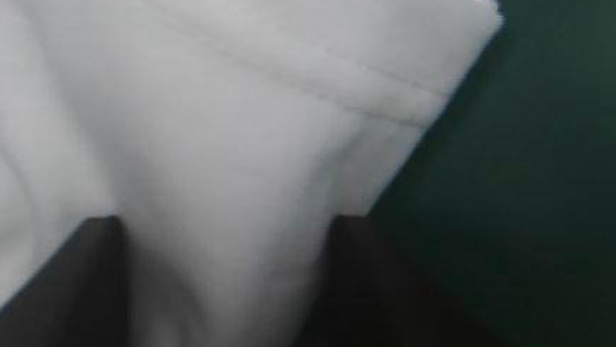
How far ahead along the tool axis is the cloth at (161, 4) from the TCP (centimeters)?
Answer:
1.0 centimeters
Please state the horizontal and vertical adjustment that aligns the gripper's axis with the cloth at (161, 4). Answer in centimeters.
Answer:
left by 1.0 centimeters; up by 4.5 centimeters
